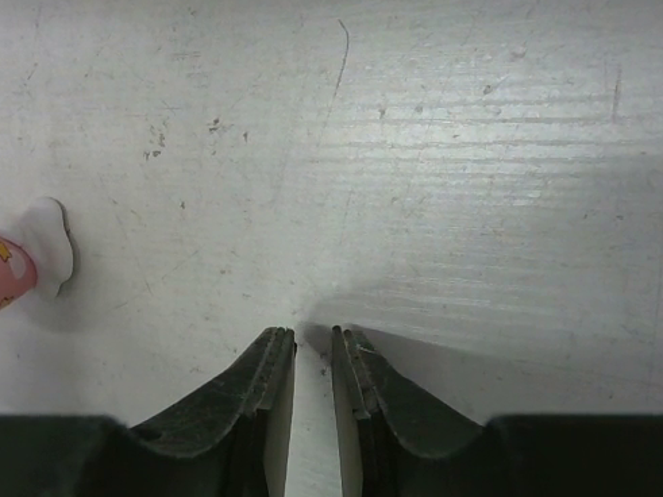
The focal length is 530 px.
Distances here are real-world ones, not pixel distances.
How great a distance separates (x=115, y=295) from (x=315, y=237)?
86 millimetres

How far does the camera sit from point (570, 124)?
123mm

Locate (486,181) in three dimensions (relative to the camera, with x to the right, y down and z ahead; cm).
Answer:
(3.8, -1.6, 13.2)

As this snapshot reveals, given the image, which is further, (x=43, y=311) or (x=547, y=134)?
(x=43, y=311)

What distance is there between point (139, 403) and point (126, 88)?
11.3 cm

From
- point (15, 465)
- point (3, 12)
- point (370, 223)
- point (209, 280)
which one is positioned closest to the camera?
point (15, 465)

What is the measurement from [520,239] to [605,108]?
0.113 ft

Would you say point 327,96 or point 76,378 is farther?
point 76,378

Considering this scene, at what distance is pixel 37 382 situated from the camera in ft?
0.716

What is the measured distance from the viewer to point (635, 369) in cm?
12.1

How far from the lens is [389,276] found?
145mm

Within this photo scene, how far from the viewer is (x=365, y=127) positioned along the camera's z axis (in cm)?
14.4

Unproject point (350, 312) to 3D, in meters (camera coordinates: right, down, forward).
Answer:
(0.005, 0.018, 0.151)

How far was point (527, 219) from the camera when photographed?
5.06 inches

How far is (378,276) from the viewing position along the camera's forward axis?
0.147 metres

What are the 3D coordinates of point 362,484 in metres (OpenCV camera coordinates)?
(0.005, 0.039, 0.088)

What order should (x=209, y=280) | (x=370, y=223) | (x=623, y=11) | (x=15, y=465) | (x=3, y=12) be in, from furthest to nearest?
1. (x=3, y=12)
2. (x=209, y=280)
3. (x=370, y=223)
4. (x=623, y=11)
5. (x=15, y=465)

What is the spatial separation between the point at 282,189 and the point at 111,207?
0.238ft

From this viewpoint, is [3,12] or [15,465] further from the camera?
[3,12]

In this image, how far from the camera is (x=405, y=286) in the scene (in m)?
0.143

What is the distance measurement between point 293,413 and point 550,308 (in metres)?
0.081

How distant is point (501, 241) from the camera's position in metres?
0.132

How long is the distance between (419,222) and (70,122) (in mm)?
138
